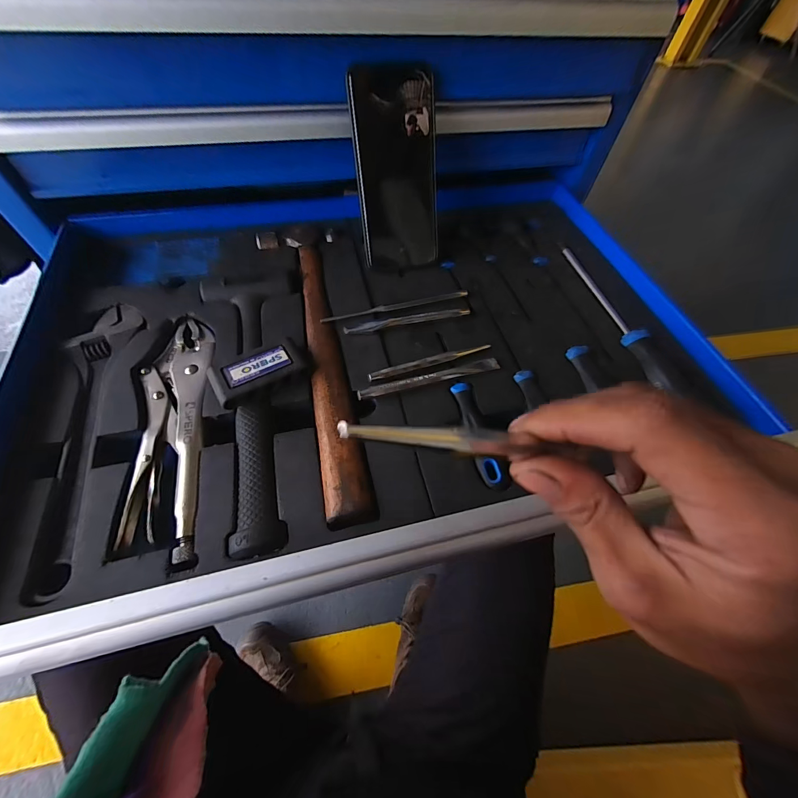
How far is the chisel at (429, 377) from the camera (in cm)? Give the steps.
Edge pixels: (357, 395), (498, 362)
Real size across the line of sight ≈ 12.5 cm
Apparent size = √((498 − 357)² + (395 − 362)²) = 145 px
Focal length ≈ 350 px
Depth = focal length × real size ÷ apparent size = 350 × 12.5 ÷ 145 = 30.2 cm
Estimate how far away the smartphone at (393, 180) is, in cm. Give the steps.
Edge pixels: (389, 64), (398, 270)
Real size across the line of sight ≈ 20.2 cm
Apparent size = √((398 − 389)² + (270 − 64)²) = 206 px
Depth = focal length × real size ÷ apparent size = 350 × 20.2 ÷ 206 = 34.3 cm
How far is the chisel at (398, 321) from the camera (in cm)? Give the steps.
Edge pixels: (343, 332), (469, 309)
Real size across the line of sight ≈ 12.3 cm
Apparent size = √((469 − 343)² + (332 − 309)²) = 128 px
Depth = focal length × real size ÷ apparent size = 350 × 12.3 ÷ 128 = 33.6 cm
